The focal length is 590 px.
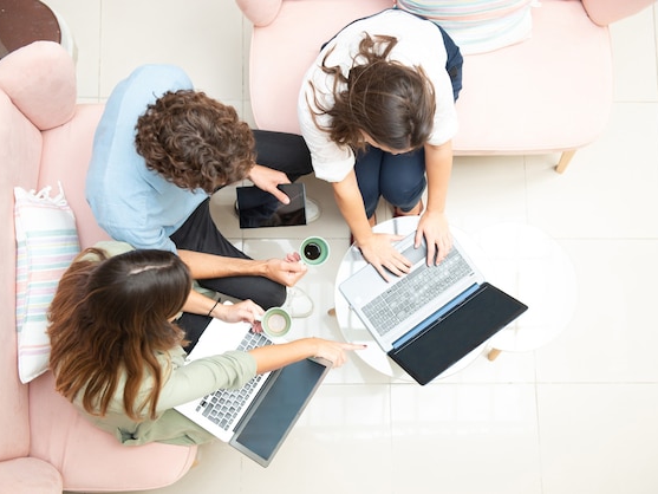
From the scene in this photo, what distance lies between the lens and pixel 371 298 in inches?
67.9

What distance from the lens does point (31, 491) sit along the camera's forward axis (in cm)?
144

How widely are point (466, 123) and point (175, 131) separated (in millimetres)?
967

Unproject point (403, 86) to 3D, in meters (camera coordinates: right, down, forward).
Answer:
(0.17, -0.36, 1.35)

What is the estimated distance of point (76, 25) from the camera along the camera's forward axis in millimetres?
2374

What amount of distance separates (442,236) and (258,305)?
1.95ft

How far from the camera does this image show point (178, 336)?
134cm

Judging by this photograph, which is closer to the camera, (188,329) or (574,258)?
(188,329)

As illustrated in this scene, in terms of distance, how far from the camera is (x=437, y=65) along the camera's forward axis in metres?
1.54

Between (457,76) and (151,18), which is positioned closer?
(457,76)

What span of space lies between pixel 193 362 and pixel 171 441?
342mm

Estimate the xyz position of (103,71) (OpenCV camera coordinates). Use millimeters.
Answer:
(-899, -699, 2359)

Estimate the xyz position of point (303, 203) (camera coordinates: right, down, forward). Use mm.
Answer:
(-86, -142, 1956)

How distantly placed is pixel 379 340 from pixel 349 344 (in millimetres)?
89

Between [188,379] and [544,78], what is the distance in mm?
1424

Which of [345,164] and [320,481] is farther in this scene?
[320,481]

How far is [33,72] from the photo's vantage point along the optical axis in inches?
64.2

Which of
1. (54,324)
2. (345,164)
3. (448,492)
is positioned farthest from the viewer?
(448,492)

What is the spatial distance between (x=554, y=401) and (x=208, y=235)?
4.50ft

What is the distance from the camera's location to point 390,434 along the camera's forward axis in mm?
2130

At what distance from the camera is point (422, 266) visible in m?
1.75

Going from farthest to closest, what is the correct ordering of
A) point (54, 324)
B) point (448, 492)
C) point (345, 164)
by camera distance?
point (448, 492)
point (345, 164)
point (54, 324)

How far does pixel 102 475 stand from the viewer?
1636 millimetres
